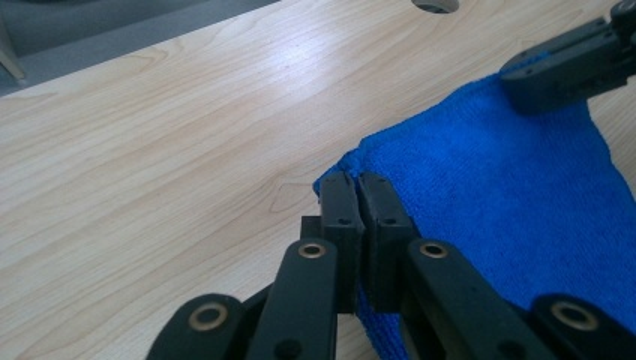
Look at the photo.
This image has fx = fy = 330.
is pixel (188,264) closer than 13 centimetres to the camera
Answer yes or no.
no
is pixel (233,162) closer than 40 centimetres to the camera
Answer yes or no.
yes
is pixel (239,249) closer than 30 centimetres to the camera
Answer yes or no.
yes
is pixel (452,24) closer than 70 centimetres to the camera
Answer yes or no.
yes
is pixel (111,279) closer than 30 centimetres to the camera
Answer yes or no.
yes
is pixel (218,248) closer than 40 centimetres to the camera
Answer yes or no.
yes
